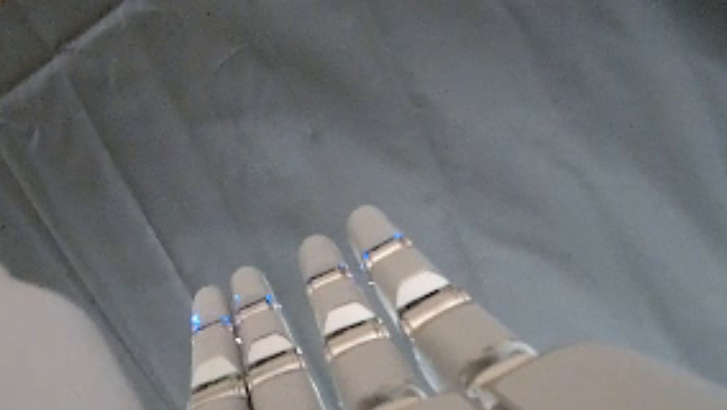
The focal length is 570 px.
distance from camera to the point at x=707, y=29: 633 mm
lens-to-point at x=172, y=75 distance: 567 mm
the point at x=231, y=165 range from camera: 595 mm
